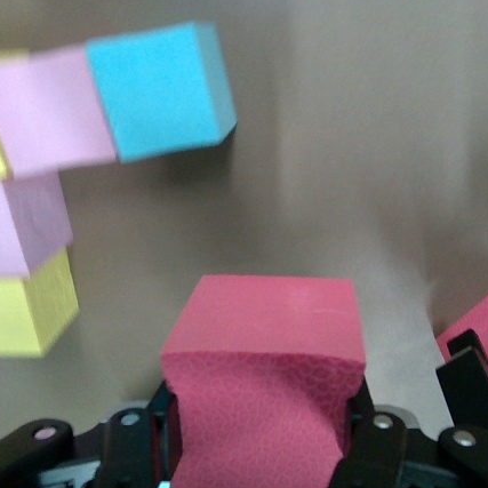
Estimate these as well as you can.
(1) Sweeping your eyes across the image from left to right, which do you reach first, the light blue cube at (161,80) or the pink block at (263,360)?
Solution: The light blue cube
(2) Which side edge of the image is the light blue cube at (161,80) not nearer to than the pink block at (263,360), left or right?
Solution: Right
